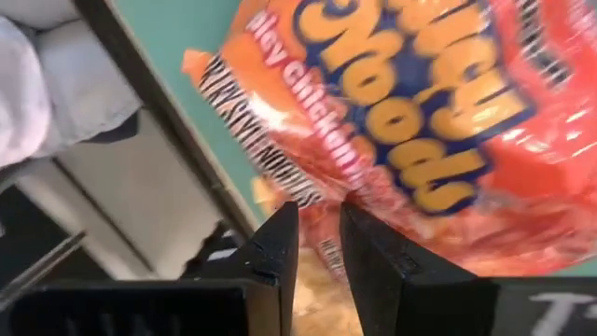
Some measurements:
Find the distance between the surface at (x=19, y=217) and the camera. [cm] Depth: 184.7 centimeters.
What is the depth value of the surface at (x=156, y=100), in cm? 16.7 centimeters, roughly.
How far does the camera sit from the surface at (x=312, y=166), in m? Estimated at 0.104 meters.
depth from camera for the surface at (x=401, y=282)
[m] Estimated at 0.061 meters.
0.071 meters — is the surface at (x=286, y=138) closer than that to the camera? no
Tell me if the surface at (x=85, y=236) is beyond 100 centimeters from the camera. yes
